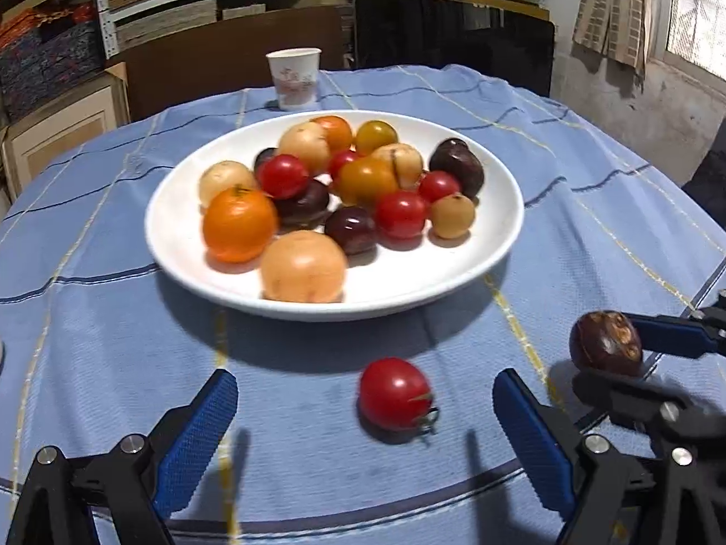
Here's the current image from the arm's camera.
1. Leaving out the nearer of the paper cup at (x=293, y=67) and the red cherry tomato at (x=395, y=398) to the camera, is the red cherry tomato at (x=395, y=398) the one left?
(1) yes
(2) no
(2)
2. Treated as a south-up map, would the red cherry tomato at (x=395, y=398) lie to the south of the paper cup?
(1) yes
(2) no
(2)
